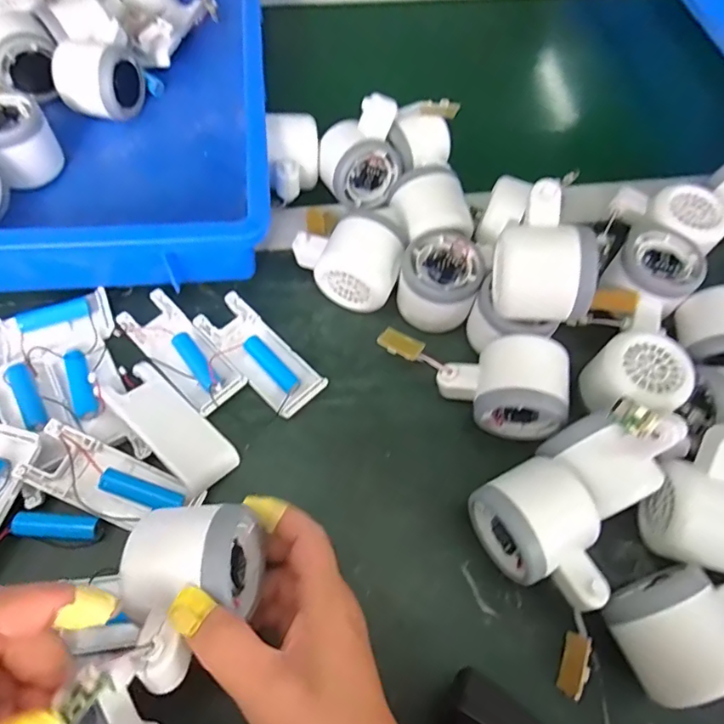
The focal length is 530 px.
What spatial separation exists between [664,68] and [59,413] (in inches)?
29.02

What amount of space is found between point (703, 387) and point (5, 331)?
486 millimetres

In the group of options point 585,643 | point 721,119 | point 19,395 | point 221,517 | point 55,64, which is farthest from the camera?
point 721,119

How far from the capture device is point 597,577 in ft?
0.946

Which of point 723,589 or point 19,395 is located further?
point 19,395

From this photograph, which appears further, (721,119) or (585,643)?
(721,119)

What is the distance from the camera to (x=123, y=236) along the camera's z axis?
34.2 centimetres

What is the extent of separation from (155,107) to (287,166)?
0.181 m

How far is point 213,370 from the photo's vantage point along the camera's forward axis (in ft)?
1.195

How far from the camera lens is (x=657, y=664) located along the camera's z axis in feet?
0.915

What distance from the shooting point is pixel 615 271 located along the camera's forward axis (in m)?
0.403

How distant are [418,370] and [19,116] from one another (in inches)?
14.33

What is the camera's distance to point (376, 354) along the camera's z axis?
0.396m

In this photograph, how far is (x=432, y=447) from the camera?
0.364m

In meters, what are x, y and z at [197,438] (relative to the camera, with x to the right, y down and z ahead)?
(-0.108, 0.050, 0.346)

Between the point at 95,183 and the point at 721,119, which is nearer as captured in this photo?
the point at 95,183

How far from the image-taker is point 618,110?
672 millimetres

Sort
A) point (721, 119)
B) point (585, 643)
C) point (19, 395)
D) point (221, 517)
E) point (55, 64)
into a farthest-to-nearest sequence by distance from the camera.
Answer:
point (721, 119) → point (55, 64) → point (19, 395) → point (585, 643) → point (221, 517)

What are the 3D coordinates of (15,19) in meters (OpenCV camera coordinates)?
(-0.305, -0.302, 0.464)

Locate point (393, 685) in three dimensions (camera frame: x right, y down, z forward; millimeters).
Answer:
(18, 187, 305)

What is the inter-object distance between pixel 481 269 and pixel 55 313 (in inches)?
12.24

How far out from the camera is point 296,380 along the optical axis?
37.7 cm

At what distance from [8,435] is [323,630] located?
24.0 cm
